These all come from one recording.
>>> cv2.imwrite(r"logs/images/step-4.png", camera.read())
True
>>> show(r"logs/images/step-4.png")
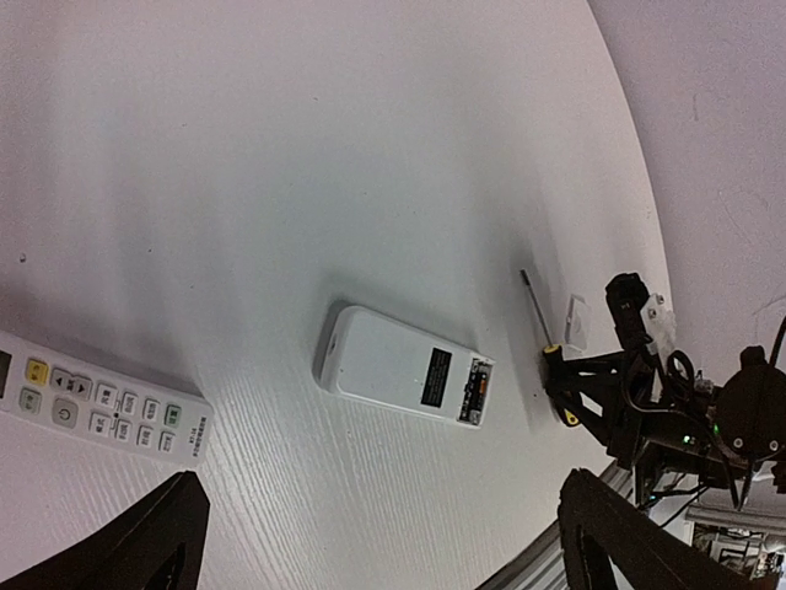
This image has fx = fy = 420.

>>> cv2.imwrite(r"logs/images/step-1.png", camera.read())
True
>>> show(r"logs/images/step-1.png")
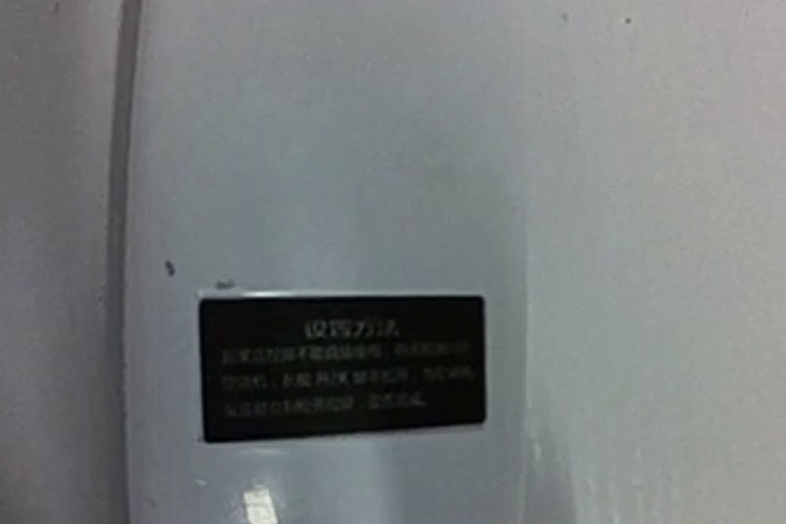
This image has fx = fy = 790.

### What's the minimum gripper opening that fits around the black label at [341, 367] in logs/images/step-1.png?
roughly 0.7 inches

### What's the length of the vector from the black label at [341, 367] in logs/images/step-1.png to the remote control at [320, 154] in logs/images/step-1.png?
roughly 1.1 inches

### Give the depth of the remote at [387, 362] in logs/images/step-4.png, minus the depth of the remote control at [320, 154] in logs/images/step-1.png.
6.0 inches

